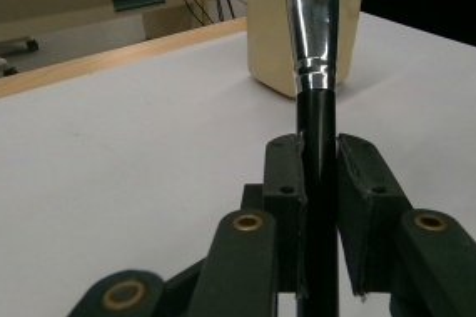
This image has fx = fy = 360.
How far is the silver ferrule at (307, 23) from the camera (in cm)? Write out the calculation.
Physical size ≈ 1.2 cm
Endpoints: (289, 23), (336, 23)
Size in pixels = 336 - 289 = 47 px
Distance = focal length · physical size / size in pixels = 360 · 1.2 / 47 = 9.2 cm
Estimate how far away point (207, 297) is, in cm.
5.3
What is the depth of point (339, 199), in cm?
9.0
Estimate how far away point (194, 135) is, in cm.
28.6
